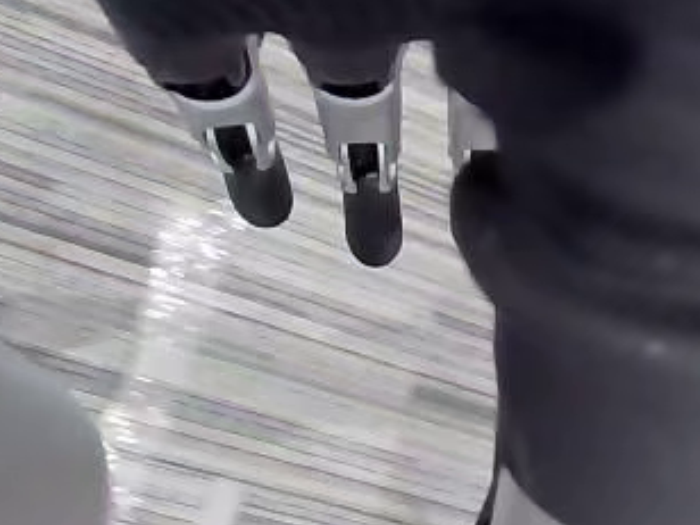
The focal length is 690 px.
[INFO] pixel (696,485) camera range: 6 cm.
[INFO] Distance (pixel (464,82), pixel (130,439)): 53 cm.
[INFO] camera proximity pixel (160,51) vs pixel (351,512): Pixel (160,51).
[INFO] camera-to-pixel (669,501) distance: 6 cm.
[INFO] estimated 3D distance, pixel (669,501) to pixel (137,89): 61 cm.
[INFO] lens-to-pixel (137,89) distance: 61 cm.
[INFO] pixel (130,439) vs pixel (464,82) farther: Pixel (130,439).
[INFO] line length pixel (351,512) to pixel (696,485): 52 cm.
